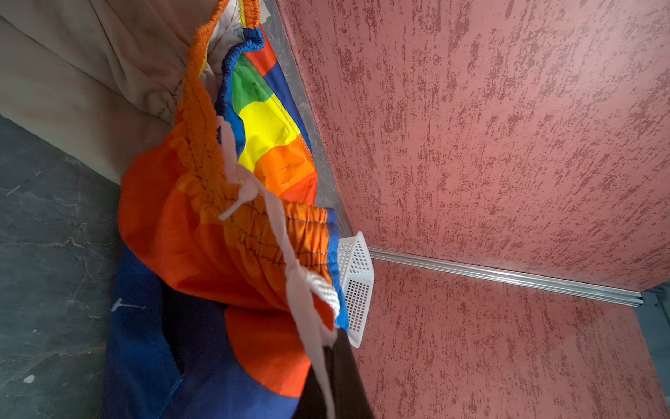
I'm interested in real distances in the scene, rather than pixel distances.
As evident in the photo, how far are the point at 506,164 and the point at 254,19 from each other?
0.58 meters

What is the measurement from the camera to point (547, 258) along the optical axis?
2.456ft

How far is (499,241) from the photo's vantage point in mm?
764

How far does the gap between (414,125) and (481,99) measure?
0.14 m

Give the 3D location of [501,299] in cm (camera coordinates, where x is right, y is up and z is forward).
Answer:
(62.4, -31.6, 86.6)

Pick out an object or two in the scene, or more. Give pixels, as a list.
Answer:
- white drawstring (290, 254)

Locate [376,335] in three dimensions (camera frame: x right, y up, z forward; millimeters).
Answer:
(171, -459, 904)

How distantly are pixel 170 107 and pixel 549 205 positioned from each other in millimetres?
805

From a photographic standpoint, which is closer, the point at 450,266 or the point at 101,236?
the point at 101,236

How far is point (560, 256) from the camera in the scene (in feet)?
2.38

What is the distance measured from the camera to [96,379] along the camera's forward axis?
0.24 meters

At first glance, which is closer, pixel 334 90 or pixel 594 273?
pixel 334 90

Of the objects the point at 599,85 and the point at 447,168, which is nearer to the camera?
the point at 599,85

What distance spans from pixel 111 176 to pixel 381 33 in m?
0.46

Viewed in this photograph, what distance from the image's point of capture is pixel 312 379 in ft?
0.23

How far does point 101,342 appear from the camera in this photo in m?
0.24

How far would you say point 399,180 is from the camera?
2.303ft

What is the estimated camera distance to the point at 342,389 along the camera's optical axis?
2.55 inches
